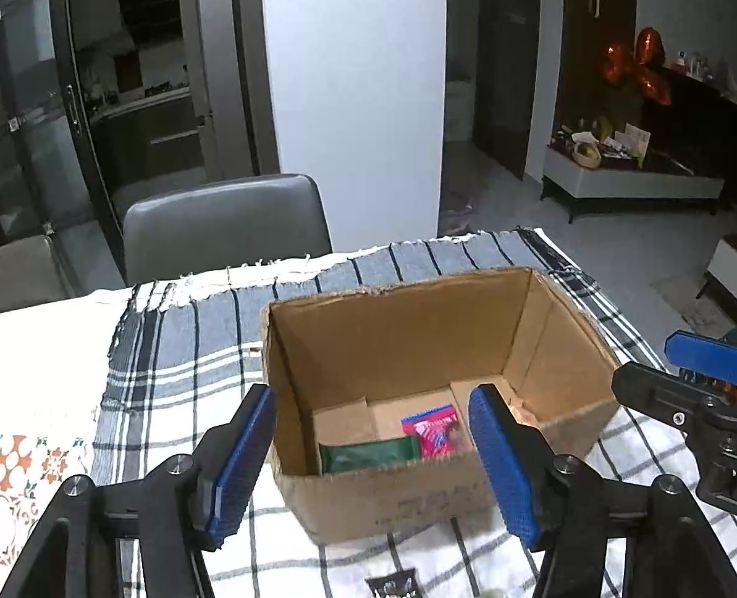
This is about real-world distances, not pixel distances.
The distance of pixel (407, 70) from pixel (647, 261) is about 69.2 in.
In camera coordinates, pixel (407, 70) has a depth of 43.4 in.
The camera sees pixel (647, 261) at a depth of 70.8 in.
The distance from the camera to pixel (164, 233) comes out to 23.0 in.
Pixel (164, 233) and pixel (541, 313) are 23.2 in apart.
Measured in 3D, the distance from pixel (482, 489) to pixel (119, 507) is 9.3 in.
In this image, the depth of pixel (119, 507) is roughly 2.6 in.
